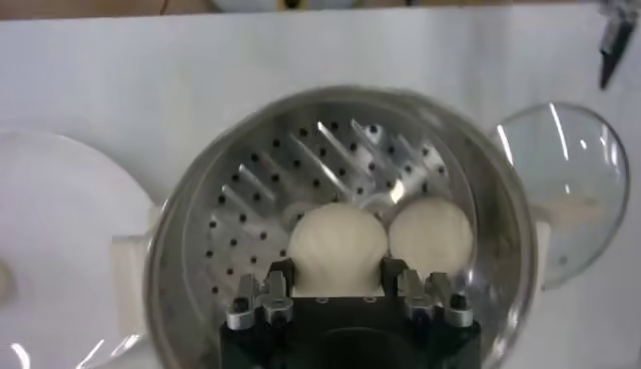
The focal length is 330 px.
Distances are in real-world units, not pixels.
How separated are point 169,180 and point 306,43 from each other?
0.245 meters

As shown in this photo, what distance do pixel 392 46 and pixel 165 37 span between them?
0.280m

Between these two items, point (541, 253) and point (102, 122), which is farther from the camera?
point (102, 122)

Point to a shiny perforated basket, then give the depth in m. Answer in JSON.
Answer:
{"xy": [240, 212], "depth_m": 0.293}

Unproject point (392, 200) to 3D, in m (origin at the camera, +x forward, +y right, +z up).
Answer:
(0.310, 0.065, -0.009)

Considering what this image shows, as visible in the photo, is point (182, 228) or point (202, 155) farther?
point (182, 228)

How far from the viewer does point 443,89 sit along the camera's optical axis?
45.0cm

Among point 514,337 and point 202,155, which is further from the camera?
point 514,337

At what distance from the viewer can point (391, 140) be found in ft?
0.978

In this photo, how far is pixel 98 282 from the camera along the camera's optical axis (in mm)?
425

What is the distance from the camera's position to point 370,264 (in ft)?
0.707

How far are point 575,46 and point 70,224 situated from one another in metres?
0.723

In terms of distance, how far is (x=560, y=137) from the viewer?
487mm

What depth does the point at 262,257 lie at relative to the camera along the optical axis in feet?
1.001

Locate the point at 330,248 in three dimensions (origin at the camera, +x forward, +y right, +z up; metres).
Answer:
(0.214, 0.005, -0.037)

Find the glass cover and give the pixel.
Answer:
(566,179)

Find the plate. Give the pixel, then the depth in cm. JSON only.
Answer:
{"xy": [59, 251], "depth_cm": 41.2}

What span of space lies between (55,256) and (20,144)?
0.141 meters

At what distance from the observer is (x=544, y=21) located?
17.93 inches

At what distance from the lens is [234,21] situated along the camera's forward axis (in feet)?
1.299
